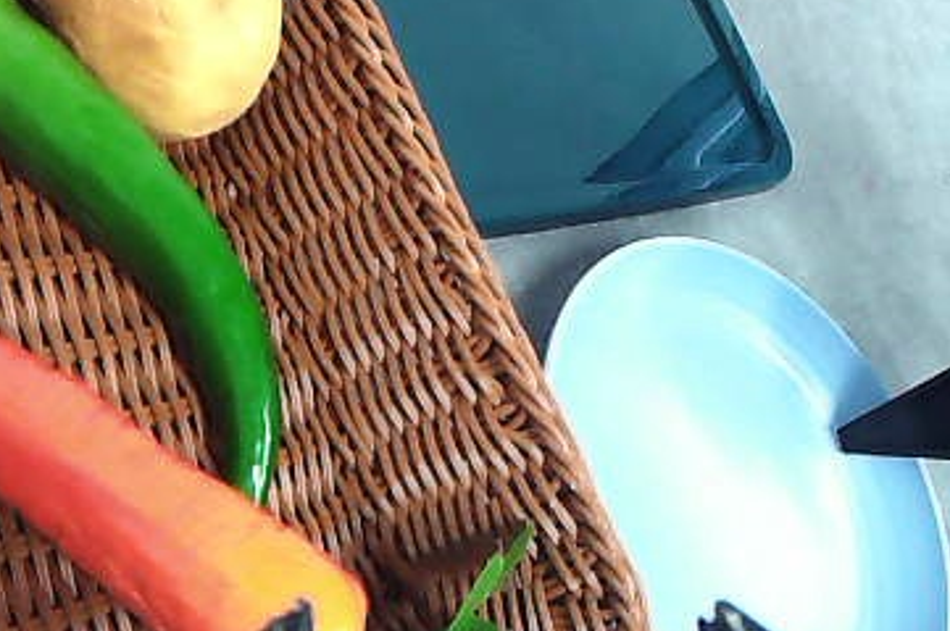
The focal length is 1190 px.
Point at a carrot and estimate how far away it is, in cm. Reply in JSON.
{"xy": [85, 477], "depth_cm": 26.0}
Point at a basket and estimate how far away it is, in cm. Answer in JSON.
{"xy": [443, 377], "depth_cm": 32.8}
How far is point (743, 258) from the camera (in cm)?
47.1
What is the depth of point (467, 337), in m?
0.324
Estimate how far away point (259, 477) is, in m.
0.305
